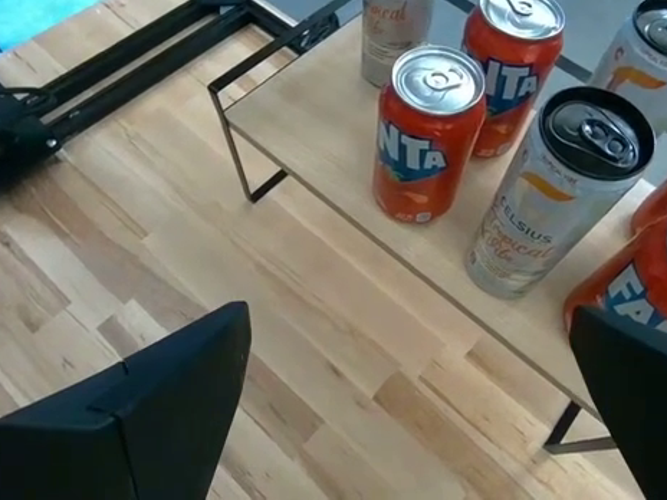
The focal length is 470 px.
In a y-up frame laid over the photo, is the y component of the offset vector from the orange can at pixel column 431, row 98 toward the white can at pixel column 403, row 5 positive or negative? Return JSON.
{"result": "positive"}

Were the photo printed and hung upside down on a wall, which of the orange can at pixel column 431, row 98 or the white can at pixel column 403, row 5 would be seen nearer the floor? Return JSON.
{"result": "the white can"}

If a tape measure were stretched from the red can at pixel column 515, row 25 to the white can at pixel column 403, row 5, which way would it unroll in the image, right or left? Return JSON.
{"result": "left"}

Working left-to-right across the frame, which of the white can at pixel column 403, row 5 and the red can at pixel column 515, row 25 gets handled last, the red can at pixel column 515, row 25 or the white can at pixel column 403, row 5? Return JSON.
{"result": "the red can"}

